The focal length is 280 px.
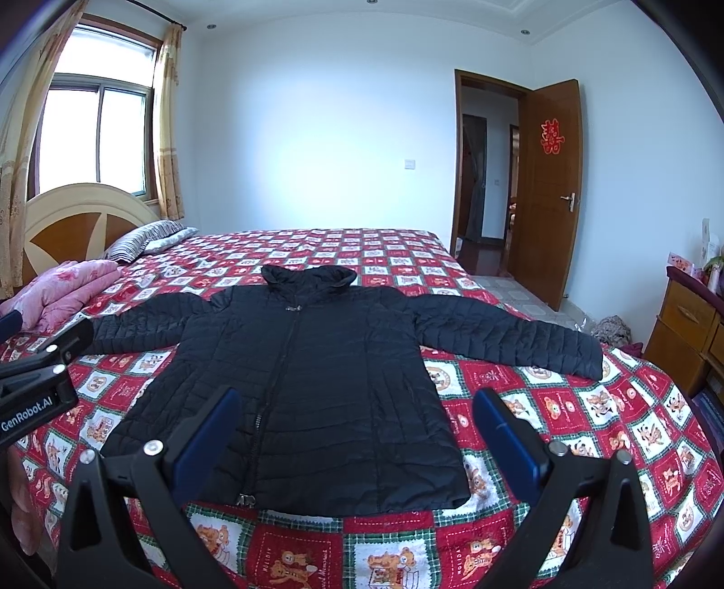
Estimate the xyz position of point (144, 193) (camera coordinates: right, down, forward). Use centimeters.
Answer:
(-151.0, -84.1, 144.5)

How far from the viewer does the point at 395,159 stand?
6.388ft

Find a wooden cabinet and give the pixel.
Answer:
(687, 326)

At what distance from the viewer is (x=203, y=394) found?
0.32 m

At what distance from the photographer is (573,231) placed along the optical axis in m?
1.43

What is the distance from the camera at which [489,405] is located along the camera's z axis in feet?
0.31

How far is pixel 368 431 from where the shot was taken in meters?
0.27

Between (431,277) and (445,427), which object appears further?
(431,277)

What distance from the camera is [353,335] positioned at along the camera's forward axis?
447 millimetres

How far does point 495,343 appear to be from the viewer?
1.300 ft

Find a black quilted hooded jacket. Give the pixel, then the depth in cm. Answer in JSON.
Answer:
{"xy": [311, 384], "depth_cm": 34.1}

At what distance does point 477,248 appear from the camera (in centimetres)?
356.6

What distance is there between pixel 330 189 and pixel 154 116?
1.54 metres

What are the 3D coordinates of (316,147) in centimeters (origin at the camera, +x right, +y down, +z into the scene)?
(-29.3, -128.3, 191.4)

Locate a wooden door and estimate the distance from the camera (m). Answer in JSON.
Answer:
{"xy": [547, 190], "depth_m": 1.638}

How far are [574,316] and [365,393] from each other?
2.00 m

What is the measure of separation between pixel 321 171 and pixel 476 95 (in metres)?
2.72

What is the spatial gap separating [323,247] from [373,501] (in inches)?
38.51

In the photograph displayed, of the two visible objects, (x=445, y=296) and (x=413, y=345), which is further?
(x=445, y=296)

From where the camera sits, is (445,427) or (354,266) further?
(354,266)
